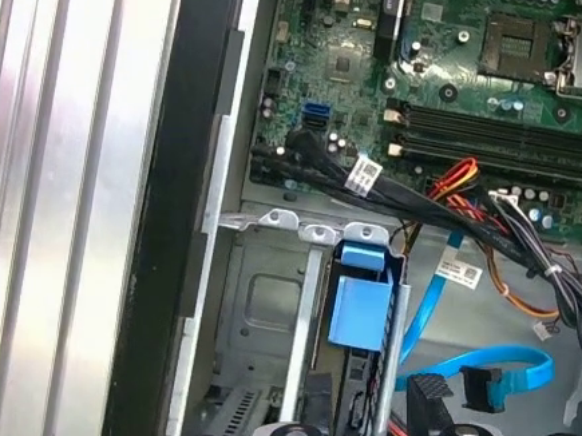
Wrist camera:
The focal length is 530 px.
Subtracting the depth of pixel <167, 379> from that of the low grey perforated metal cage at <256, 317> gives seventeen centimetres.
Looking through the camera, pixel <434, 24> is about thirty-four centimetres away.
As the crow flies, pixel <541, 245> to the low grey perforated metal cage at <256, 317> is nineteen centimetres.
